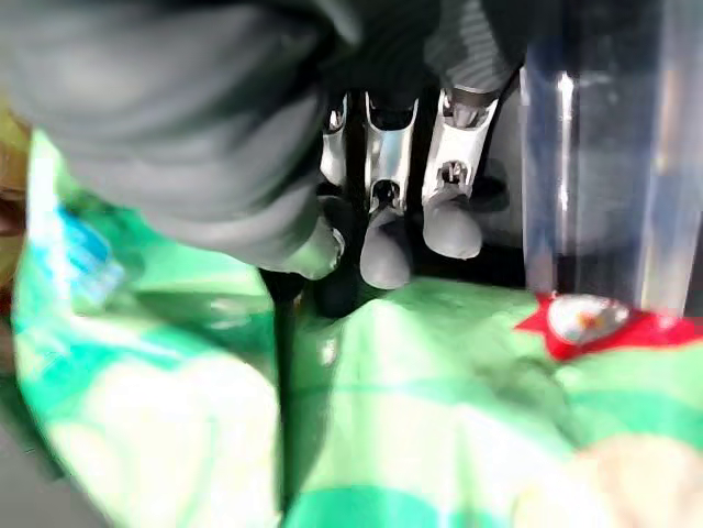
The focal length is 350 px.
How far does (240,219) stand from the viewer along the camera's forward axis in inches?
2.13

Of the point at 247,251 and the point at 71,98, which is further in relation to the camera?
the point at 247,251

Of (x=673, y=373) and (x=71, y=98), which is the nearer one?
(x=71, y=98)

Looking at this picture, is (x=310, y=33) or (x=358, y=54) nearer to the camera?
(x=310, y=33)

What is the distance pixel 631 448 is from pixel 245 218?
9.6cm

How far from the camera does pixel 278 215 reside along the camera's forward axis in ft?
0.187

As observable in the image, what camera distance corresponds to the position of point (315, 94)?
50 millimetres

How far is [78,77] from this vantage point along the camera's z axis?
34mm

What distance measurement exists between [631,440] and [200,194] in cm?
10.2

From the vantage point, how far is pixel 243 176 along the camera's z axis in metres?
0.048

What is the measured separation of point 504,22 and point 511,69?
0.064ft

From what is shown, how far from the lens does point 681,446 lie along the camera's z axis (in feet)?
0.242

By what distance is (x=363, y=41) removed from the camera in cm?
6.1

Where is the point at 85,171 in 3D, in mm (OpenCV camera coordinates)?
(-33, -15, 46)

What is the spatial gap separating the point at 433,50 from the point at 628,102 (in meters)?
0.063

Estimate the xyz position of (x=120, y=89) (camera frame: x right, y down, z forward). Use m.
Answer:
(-0.022, -0.019, 0.035)

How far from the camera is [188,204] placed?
0.049 m
